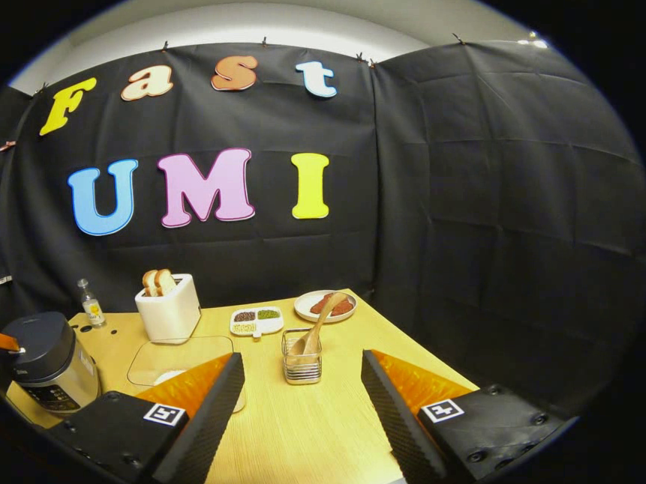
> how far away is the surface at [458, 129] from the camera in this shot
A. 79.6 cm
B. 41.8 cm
A
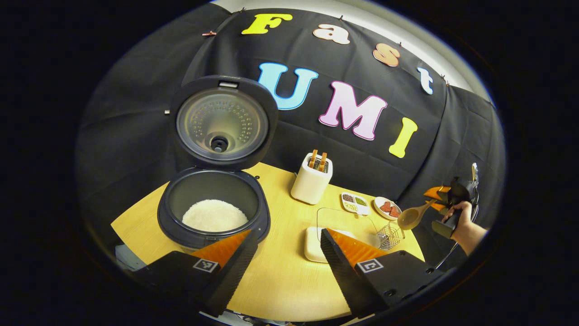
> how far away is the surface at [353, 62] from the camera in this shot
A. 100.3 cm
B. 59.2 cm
B
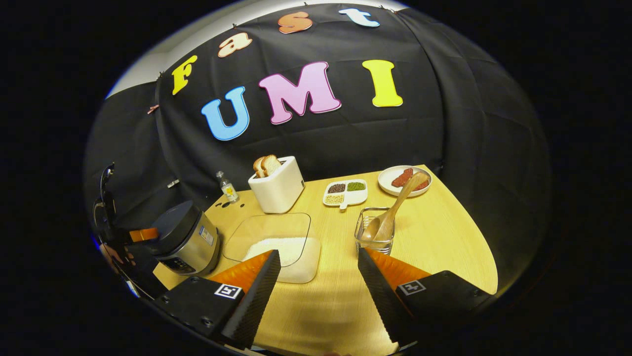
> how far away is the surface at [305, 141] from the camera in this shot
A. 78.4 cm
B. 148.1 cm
A
